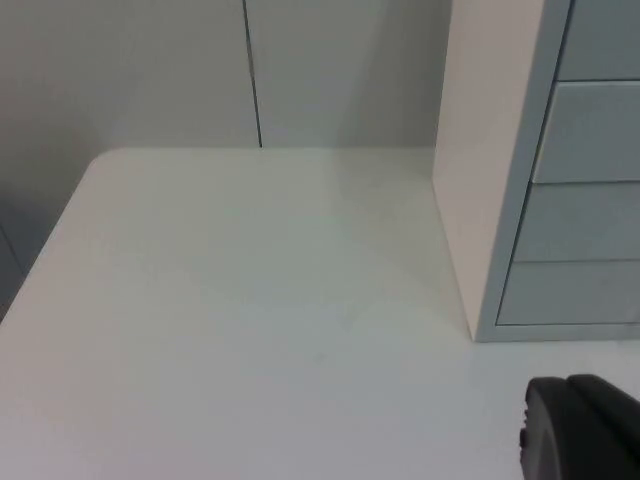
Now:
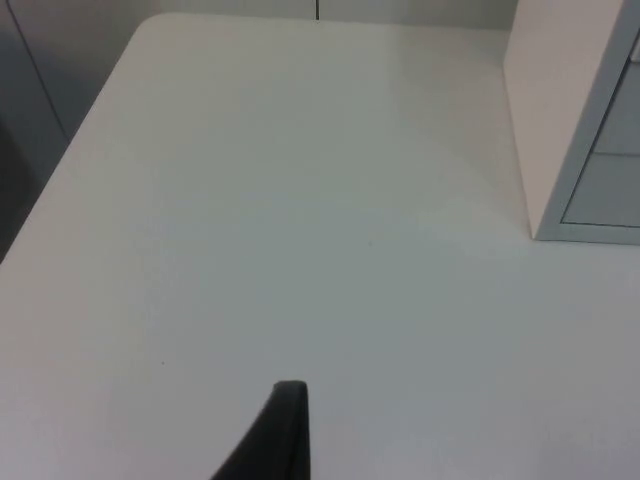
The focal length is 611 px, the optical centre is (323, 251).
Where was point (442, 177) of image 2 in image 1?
[385, 287]
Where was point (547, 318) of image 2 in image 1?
[493, 418]
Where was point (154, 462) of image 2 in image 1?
out of view
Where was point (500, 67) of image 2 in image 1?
[430, 181]
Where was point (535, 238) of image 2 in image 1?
[474, 340]
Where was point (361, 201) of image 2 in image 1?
[310, 315]
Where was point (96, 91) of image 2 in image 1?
[51, 222]
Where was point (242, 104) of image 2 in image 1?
[193, 230]
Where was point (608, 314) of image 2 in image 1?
hidden
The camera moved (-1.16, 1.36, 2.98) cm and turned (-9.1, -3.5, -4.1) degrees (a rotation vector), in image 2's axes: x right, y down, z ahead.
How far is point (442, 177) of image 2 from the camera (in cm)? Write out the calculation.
In image 1: (385, 287)
Lens distortion: small
Without the rotation = (385, 287) rotated by (9.1, 3.5, 4.1) degrees = (424, 195)
Disparity in x = 424 - 442 = -18 px
Pixels from centre = 424 - 323 = 101 px
Depth = (focal length × move right - pixels from centre × move ahead) / disparity = (611 × (-1.16) - 101 × 2.98) / (-18) = (-708.76 - 300.98) / (-18) = -1009.74 / (-18) = 56.1 cm
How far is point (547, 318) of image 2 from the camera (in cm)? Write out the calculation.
In image 1: (493, 418)
Lens distortion: small
Without the rotation = (493, 418) rotated by (9.1, 3.5, 4.1) degrees = (519, 332)
Disparity in x = 519 - 547 = -28 px
Pixels from centre = 519 - 323 = 196 px
Depth = (focal length × move right - pixels from centre × move ahead) / disparity = (611 × (-1.16) - 196 × 2.98) / (-28) = (-708.76 - 584.08) / (-28) = -1292.84 / (-28) = 46.2 cm
